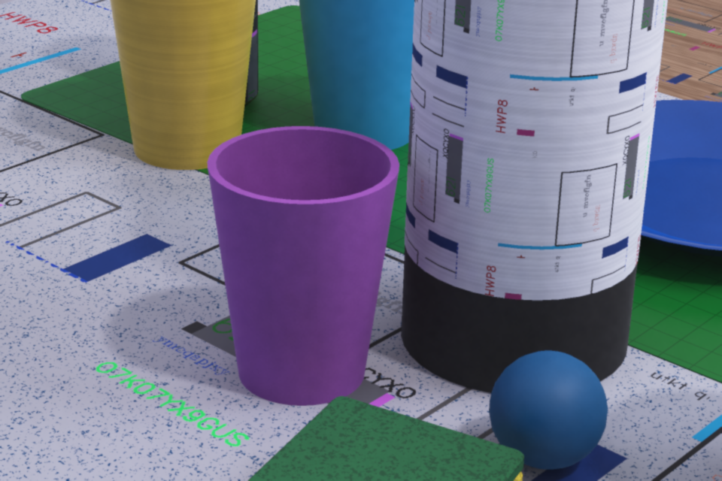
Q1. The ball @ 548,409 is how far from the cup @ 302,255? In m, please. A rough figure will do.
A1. 0.10 m.

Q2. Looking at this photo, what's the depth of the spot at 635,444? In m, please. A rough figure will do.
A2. 0.56 m.

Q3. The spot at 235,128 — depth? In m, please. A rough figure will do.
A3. 0.76 m.

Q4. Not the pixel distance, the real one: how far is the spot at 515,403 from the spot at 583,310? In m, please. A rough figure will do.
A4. 0.06 m.

